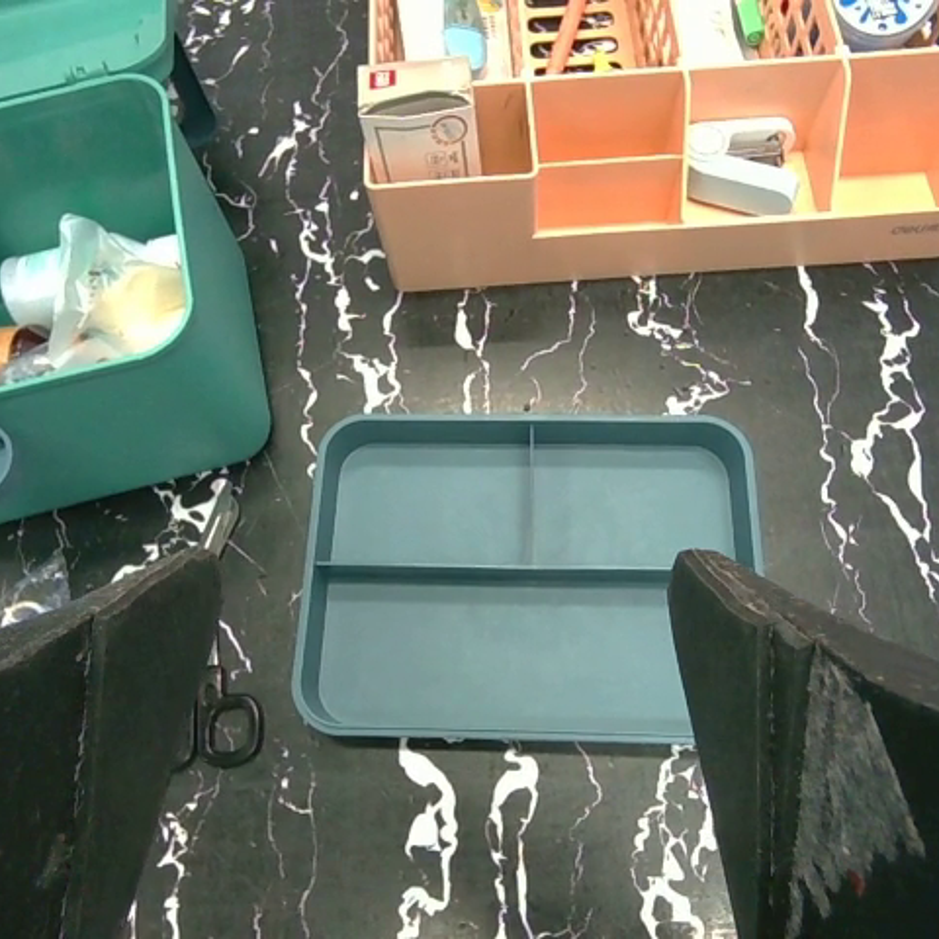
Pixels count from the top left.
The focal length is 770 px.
The gap from the gripper tips to the blue-grey compartment tray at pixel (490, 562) is around 24.3 centimeters.
